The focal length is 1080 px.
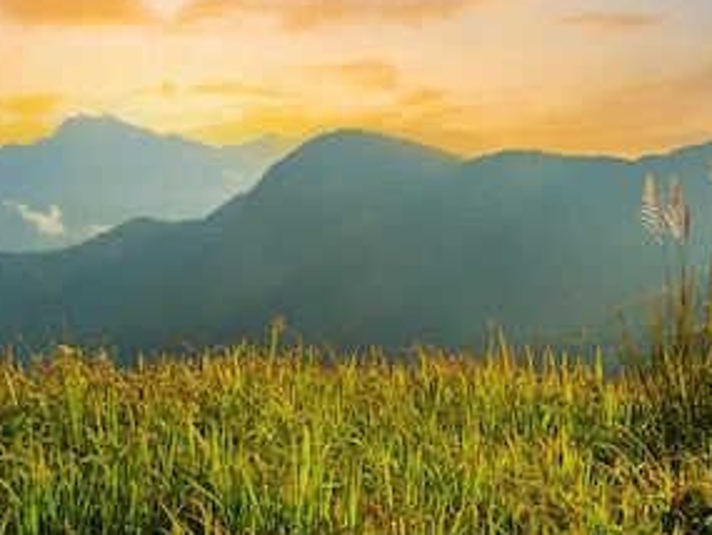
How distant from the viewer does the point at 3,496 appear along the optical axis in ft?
21.3

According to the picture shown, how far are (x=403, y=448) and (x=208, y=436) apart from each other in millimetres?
1394

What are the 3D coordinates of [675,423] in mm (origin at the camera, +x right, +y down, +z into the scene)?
(2605, 1271, 9302)

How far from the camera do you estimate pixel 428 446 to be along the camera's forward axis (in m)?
7.62

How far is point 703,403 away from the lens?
934 centimetres

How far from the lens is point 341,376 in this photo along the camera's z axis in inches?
400

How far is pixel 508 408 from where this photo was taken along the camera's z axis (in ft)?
31.6

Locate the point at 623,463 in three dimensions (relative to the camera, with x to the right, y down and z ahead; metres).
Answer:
(1.84, 1.35, 7.84)

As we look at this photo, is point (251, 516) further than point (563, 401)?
No

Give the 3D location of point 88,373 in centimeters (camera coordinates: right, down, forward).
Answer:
(-231, 92, 917)

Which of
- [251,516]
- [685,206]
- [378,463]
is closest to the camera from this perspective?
[251,516]

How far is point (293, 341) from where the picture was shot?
11576 millimetres

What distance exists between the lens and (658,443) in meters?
8.95

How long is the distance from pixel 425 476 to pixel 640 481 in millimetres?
1447

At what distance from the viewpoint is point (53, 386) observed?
865cm

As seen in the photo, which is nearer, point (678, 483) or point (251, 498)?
point (251, 498)

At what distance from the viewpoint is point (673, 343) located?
9.67 meters

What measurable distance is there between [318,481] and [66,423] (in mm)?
2516

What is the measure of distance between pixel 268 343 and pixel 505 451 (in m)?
3.76

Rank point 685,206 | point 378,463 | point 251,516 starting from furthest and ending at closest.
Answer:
point 685,206 → point 378,463 → point 251,516

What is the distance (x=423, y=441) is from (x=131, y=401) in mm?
2320

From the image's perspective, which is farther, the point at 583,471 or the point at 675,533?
the point at 583,471

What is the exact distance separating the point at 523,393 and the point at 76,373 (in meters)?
4.02
